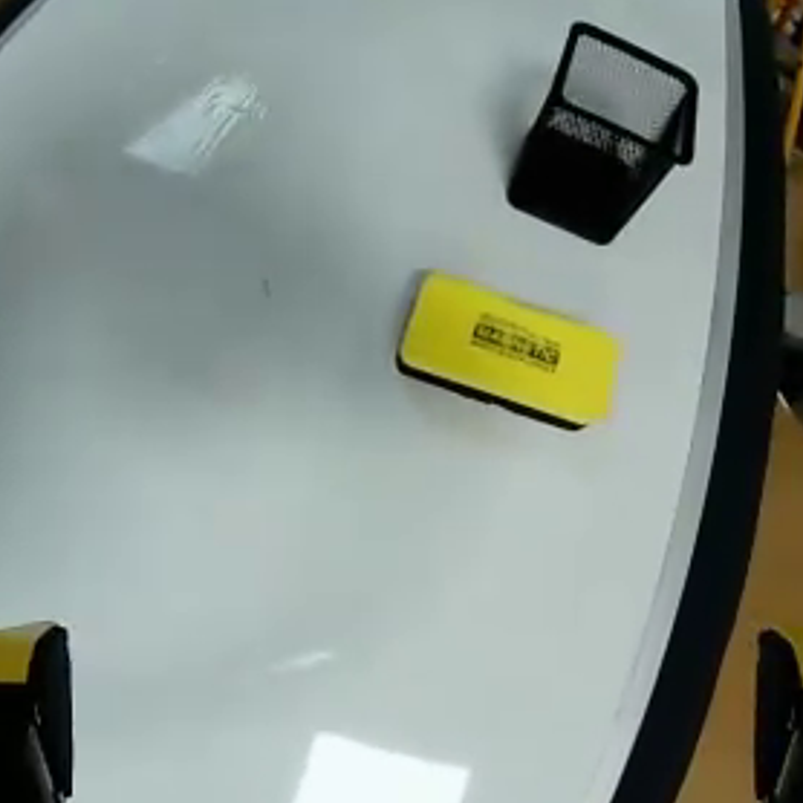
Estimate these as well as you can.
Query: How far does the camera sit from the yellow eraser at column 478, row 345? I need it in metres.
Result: 0.299 m
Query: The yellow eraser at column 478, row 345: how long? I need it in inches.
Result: 4.3 in
